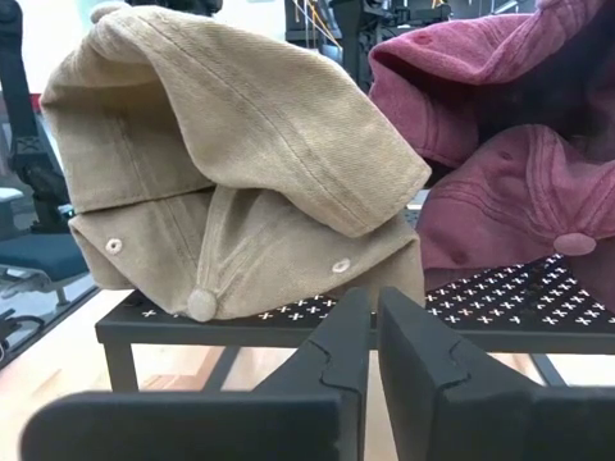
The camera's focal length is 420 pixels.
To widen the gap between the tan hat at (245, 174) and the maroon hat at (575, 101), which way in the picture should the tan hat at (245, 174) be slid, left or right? left
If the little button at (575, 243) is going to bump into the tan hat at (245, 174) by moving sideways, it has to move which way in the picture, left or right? left
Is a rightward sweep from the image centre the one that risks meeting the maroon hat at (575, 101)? yes
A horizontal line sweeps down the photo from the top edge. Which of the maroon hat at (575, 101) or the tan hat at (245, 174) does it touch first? the maroon hat
